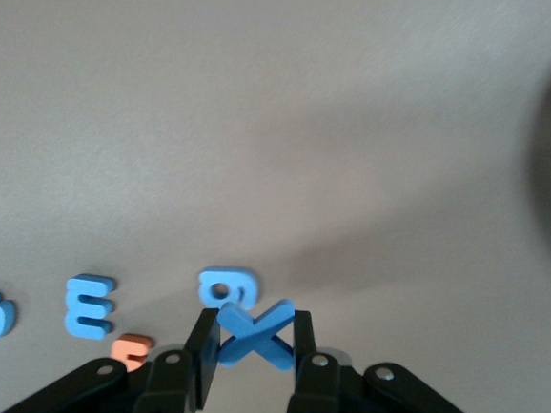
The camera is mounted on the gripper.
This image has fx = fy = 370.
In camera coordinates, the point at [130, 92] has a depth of 20 cm.
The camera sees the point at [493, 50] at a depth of 20 cm.
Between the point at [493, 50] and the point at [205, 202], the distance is 18 cm.
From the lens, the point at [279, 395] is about 23 cm away.
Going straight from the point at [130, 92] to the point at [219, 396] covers 19 cm.
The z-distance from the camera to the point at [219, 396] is 23 cm.
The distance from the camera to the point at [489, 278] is 22 cm.
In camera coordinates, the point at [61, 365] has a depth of 23 cm.
